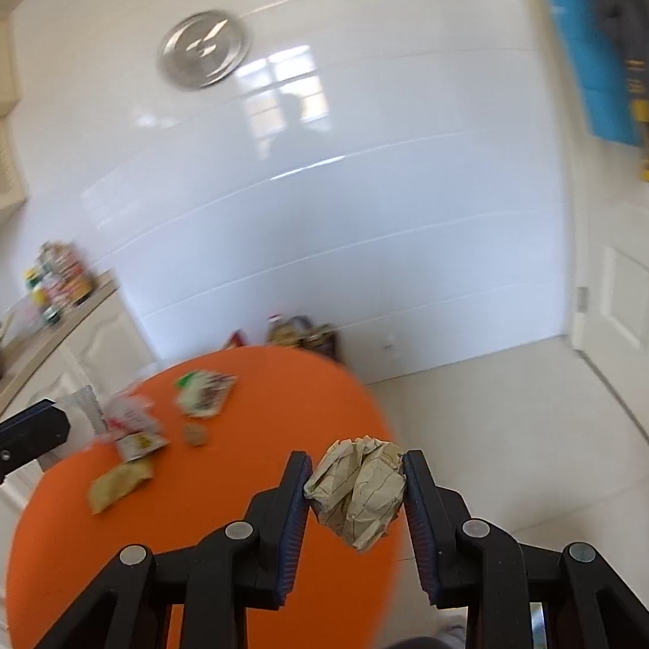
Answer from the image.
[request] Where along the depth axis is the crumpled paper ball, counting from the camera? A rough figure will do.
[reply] 11 cm
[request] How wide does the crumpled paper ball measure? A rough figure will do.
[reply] 3 cm
